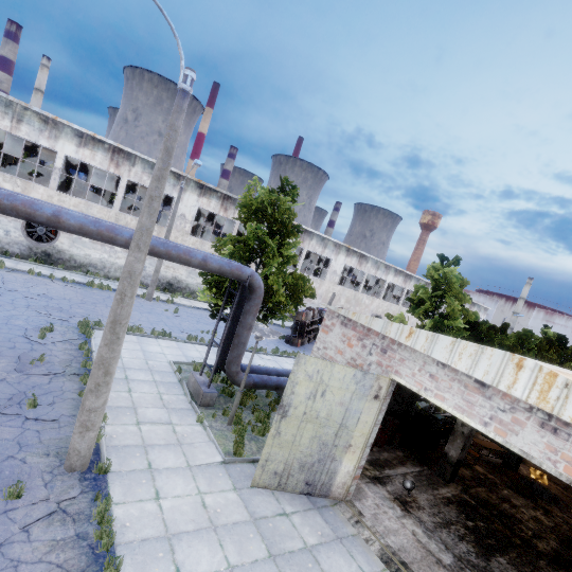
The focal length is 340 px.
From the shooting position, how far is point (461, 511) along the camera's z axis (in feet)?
35.6

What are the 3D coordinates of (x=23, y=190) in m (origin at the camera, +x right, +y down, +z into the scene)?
(-17.85, -6.44, 23.86)

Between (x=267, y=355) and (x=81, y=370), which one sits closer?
(x=81, y=370)

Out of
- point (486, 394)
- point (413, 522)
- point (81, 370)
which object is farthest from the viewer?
point (81, 370)

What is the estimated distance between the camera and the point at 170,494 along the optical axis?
25.5ft

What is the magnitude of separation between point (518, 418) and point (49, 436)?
10750 mm

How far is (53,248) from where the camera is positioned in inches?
999

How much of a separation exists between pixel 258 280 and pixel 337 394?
527cm

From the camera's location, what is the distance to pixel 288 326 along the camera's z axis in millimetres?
33041

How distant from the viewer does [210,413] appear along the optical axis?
39.4 feet

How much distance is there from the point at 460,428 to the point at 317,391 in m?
7.39

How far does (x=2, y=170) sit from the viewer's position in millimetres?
37041

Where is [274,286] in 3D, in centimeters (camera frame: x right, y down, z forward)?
(-47, 7, 1455)

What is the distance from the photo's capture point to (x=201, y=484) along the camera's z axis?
8388 millimetres

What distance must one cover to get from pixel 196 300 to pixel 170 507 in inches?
965

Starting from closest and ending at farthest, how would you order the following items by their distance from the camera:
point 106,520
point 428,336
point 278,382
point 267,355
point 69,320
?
point 106,520 < point 428,336 < point 278,382 < point 69,320 < point 267,355

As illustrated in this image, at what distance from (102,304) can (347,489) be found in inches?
693

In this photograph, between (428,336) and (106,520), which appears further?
(428,336)

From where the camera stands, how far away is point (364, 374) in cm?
892

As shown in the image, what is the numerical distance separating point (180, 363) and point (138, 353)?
1894mm

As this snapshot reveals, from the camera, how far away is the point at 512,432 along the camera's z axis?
657 centimetres

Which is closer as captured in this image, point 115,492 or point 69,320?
point 115,492

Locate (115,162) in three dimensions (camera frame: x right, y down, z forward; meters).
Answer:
(-12.70, -9.13, 26.18)
